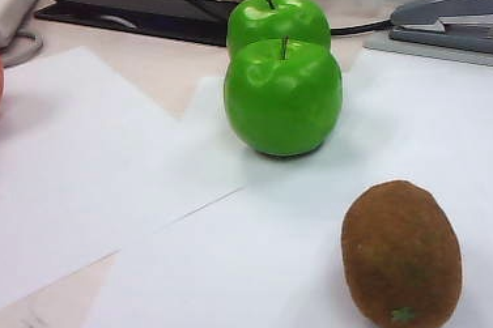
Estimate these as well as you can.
Split the photo with one vertical cut so the stapler and the apples land in different parts: is the apples in the right or left part? Answer in JSON.

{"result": "left"}

If the apples is struck on the side facing away from the stapler, which way does it get knocked from the camera's view, right or left? Answer in JSON.

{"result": "right"}

